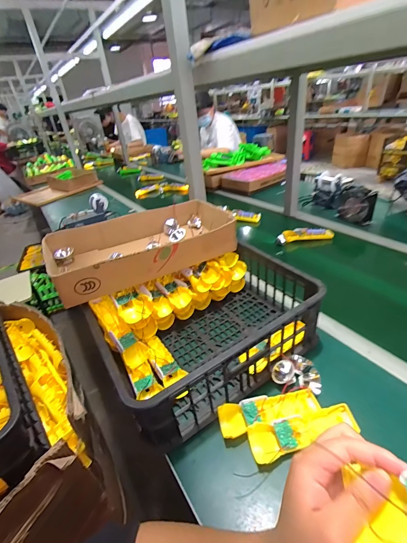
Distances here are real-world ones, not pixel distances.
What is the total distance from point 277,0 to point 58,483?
0.889 m

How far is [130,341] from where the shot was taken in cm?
53.9

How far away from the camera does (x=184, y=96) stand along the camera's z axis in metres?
0.696

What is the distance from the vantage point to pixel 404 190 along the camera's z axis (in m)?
0.984

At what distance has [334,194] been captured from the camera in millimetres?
1097

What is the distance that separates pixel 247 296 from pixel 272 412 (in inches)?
12.29

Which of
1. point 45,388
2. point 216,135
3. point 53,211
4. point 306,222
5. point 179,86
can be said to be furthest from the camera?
point 216,135

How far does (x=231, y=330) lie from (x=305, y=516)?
1.413 feet

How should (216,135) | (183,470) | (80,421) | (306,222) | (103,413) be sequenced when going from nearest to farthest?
(183,470), (80,421), (306,222), (103,413), (216,135)

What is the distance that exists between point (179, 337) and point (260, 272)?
249 millimetres

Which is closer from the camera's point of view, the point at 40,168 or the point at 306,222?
the point at 306,222

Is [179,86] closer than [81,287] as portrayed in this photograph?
No

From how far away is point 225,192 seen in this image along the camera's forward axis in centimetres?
146.9

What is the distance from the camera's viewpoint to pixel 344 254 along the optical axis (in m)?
1.074

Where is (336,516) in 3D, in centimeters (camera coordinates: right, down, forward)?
(9.1, 16.7, 18.6)

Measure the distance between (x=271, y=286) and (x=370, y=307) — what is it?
1.158 ft

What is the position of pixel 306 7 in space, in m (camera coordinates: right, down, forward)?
(0.172, -0.440, 0.455)

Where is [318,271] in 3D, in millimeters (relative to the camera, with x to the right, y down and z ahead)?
(475, 1, 1127)

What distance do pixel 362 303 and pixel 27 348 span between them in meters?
0.923

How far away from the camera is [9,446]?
0.363 metres

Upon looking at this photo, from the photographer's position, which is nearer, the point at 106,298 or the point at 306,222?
the point at 106,298

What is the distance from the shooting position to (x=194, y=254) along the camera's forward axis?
2.033 ft

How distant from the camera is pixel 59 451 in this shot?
16.15 inches
